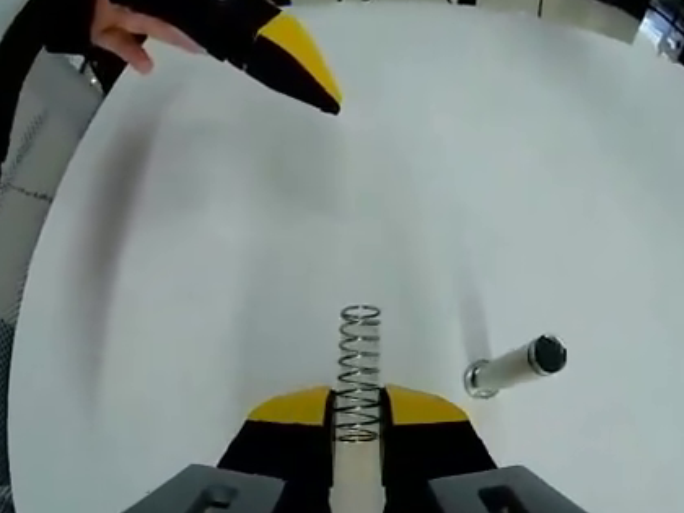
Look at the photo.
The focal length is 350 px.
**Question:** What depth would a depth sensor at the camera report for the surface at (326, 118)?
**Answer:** About 20.4 centimeters.

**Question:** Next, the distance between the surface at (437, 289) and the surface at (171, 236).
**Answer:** About 13.6 centimeters.

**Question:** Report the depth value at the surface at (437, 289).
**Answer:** About 15.0 centimeters.

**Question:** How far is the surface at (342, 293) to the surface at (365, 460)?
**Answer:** About 7.2 centimeters.

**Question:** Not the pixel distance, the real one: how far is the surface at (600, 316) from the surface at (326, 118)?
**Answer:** About 19.5 centimeters.

